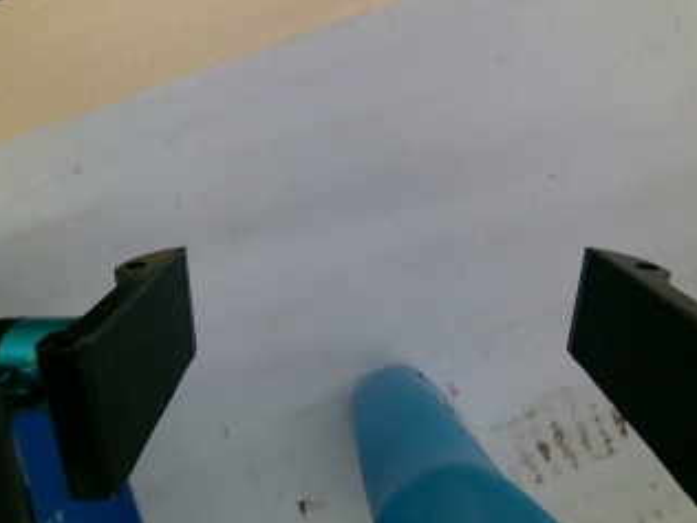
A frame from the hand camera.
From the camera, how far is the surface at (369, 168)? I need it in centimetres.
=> 26.7 centimetres
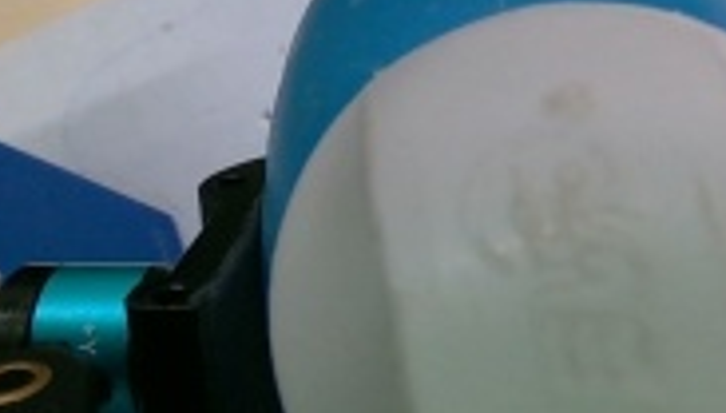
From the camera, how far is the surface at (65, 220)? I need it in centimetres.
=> 30.0 centimetres
